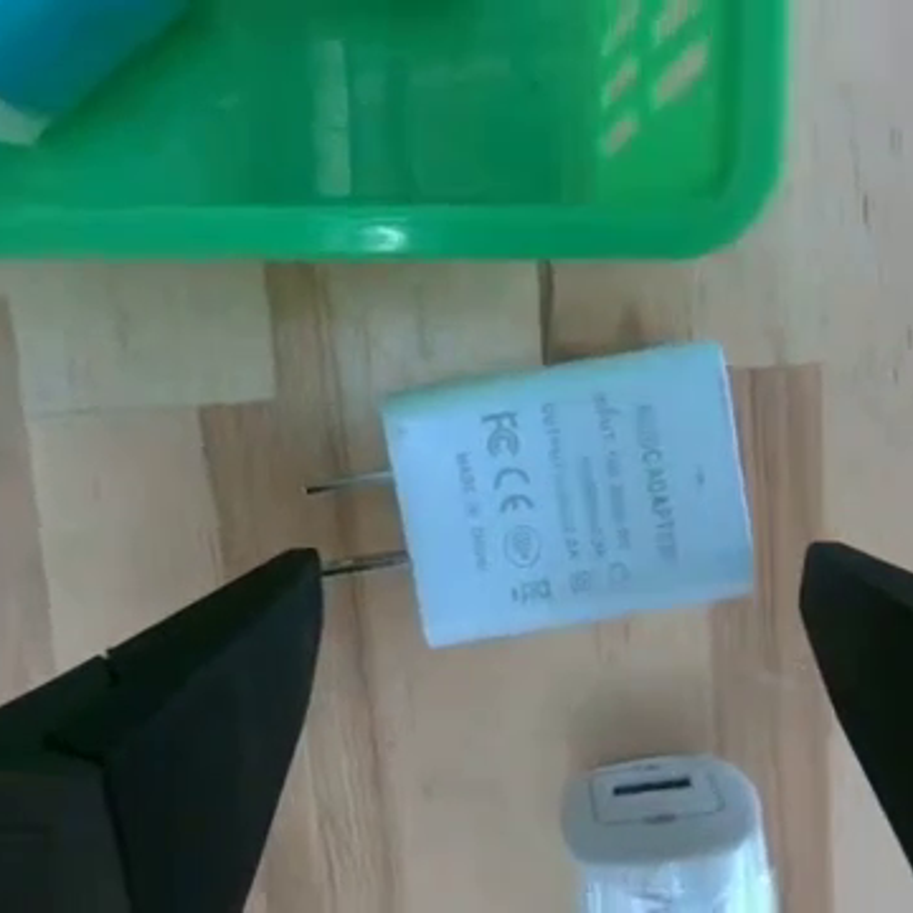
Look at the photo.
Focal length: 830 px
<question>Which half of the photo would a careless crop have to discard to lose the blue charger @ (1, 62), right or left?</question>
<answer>left</answer>
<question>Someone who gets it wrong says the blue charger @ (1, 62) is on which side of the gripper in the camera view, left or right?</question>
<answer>right</answer>
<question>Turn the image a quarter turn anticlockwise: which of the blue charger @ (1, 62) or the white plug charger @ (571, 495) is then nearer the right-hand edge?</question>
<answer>the white plug charger</answer>
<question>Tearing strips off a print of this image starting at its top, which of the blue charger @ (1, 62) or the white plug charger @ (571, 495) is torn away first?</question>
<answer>the blue charger</answer>
